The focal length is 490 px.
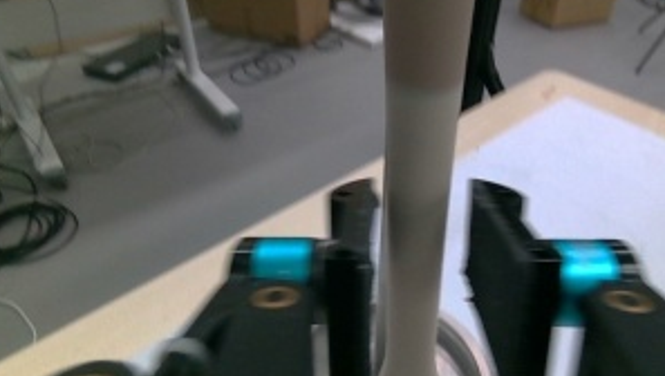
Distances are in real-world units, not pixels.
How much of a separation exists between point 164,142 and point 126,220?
15.15 inches

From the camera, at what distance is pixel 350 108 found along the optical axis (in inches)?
73.44

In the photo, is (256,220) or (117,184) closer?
(256,220)

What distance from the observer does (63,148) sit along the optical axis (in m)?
1.684

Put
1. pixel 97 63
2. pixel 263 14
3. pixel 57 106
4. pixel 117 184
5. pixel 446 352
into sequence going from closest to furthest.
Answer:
pixel 446 352
pixel 117 184
pixel 57 106
pixel 97 63
pixel 263 14

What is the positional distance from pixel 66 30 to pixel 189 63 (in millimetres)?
416

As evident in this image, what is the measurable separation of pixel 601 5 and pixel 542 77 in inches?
90.61

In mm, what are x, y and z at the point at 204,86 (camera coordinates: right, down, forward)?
(-471, -380, 1872)

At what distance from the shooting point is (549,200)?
46.7 centimetres

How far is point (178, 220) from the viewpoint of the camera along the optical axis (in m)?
1.411

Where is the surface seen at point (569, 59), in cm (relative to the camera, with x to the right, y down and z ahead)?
(114.0, -61.9, 224.9)

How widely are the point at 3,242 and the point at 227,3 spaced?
1.450 metres

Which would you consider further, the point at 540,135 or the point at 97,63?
the point at 97,63

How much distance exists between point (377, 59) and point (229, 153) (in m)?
0.894

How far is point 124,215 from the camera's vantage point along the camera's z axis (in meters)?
1.430

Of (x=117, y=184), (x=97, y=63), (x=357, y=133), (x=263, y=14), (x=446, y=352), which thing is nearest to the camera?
(x=446, y=352)

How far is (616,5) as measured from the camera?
2805 mm

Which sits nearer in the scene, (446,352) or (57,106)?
(446,352)

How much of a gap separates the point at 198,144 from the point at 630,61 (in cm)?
201.0

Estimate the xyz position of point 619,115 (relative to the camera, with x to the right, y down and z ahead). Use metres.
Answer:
(0.377, -0.096, 0.609)

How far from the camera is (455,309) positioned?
37.0 centimetres

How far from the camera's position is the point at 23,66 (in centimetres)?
216.3

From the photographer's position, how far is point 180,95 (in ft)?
6.427
